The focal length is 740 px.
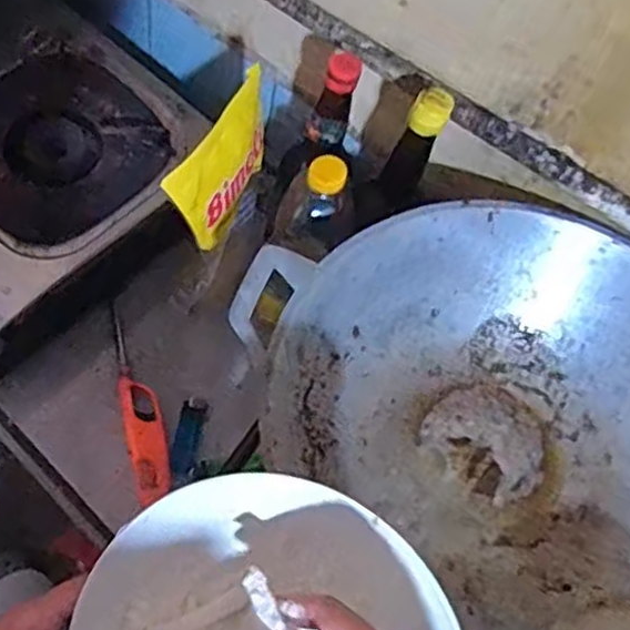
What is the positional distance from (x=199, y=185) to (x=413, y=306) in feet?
0.718

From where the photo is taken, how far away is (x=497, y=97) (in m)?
0.697

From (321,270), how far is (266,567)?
0.877 feet

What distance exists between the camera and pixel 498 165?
29.59 inches

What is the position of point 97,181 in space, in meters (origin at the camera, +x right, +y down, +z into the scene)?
(-0.235, -0.144, 0.763)

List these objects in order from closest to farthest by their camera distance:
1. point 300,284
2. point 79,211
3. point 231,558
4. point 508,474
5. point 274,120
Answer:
point 231,558 → point 300,284 → point 508,474 → point 79,211 → point 274,120

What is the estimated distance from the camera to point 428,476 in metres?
0.663

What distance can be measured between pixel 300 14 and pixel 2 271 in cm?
39.3

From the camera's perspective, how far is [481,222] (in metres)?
0.684

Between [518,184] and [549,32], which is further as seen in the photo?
[518,184]

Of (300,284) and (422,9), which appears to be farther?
(422,9)

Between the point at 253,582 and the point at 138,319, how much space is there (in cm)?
51.2

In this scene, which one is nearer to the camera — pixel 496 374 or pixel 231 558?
pixel 231 558

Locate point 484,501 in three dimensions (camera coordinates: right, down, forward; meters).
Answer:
(0.134, 0.157, 0.665)

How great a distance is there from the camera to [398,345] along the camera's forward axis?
688mm

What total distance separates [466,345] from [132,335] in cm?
35.8

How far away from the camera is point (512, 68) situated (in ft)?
2.198

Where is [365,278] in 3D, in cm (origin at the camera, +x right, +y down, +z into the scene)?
(3.8, -3.1, 65.3)

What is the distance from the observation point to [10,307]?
2.239 feet

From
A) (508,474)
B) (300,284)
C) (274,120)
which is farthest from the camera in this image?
(274,120)

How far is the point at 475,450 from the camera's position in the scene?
68.4cm

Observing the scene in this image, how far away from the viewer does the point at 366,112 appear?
2.665 feet

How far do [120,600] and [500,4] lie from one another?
21.30 inches
